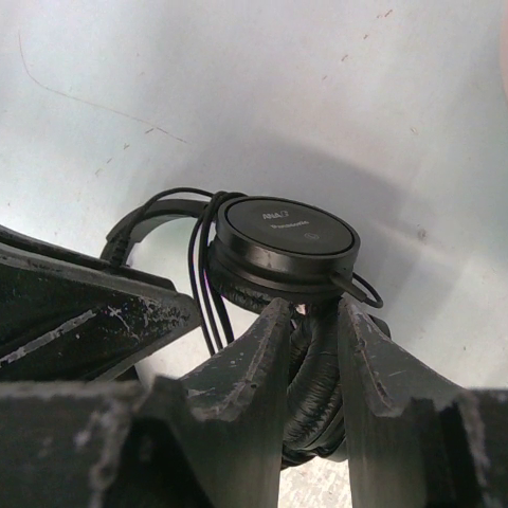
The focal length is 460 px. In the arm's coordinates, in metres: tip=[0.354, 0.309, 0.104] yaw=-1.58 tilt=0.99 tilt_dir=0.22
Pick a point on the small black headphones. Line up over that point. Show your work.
Small black headphones: at (280, 253)
Spot straight below the gripper: (373, 300)
Gap right in the picture ~ -0.021 m
Gap up in the picture ~ 0.021 m
Picture right, in the arm's axes = (cos(yaw), sin(yaw)) = (cos(-1.58), sin(-1.58)) = (-0.009, -1.000)
Picture up, in the arm's axes = (-sin(yaw), cos(yaw)) = (1.000, -0.009)
Move = gap right * picture right + gap up * picture up = -0.021 * (-0.009, -1.000) + 0.021 * (1.000, -0.009) = (0.021, 0.021) m
New position = tip + move = (0.354, 0.309) + (0.021, 0.021) = (0.375, 0.330) m
Length of the move = sqrt(0.021**2 + 0.021**2) = 0.030 m
Lined up before the move (within 0.02 m)? 0.030 >= 0.02, so no
